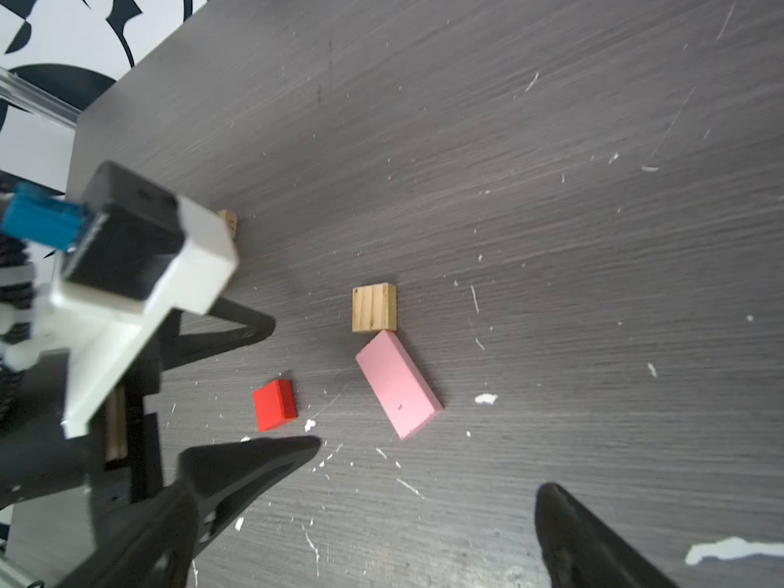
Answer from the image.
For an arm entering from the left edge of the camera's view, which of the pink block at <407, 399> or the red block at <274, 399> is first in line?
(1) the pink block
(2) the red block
(2) the red block
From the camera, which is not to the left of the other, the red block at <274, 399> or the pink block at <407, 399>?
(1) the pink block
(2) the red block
(1) the pink block
